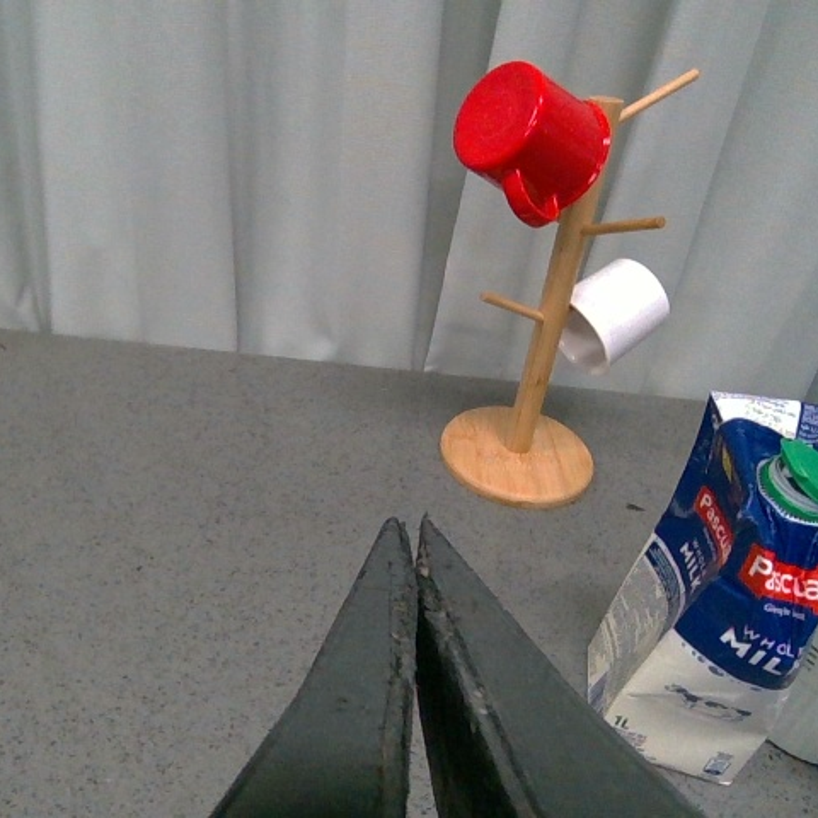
the glossy red cup @ (535, 140) real width (cm): 9.1
estimated depth of the glossy red cup @ (535, 140) (cm): 38.0
